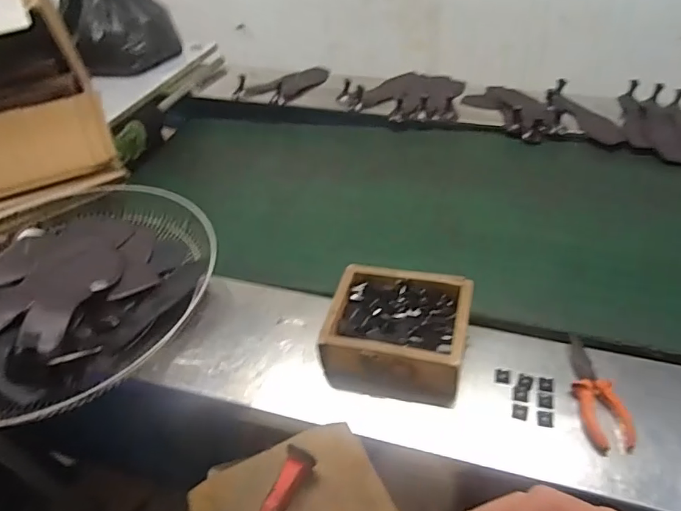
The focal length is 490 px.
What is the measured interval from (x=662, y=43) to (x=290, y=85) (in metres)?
1.34

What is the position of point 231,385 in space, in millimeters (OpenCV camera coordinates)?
(-143, 172, 663)

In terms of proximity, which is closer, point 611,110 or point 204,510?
point 204,510

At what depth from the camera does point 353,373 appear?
2.030 feet

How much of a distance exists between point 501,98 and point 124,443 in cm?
127.8

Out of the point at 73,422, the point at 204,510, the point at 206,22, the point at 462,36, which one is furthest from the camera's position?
the point at 206,22

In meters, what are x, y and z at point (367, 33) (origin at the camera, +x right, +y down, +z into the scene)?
(0.111, -0.870, 1.910)

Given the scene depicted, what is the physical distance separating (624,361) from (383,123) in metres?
0.77

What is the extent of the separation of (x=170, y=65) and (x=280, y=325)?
1.05 m

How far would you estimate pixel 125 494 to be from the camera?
1.28 metres

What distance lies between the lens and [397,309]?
0.66 m

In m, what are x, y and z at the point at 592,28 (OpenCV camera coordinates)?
(0.889, -0.800, 1.651)

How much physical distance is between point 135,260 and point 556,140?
859 mm

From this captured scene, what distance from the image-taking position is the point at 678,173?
92.5 cm

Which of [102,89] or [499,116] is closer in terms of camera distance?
[499,116]

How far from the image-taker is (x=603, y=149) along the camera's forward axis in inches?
38.44

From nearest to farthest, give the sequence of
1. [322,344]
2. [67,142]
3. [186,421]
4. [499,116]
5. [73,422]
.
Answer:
[322,344], [67,142], [499,116], [73,422], [186,421]

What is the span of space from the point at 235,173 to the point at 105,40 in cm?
58.6

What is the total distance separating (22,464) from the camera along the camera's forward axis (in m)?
1.13

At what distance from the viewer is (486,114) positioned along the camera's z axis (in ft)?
3.61

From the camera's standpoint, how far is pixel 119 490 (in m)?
1.28

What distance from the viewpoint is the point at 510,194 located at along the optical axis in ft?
3.23

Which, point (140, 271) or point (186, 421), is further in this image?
point (186, 421)
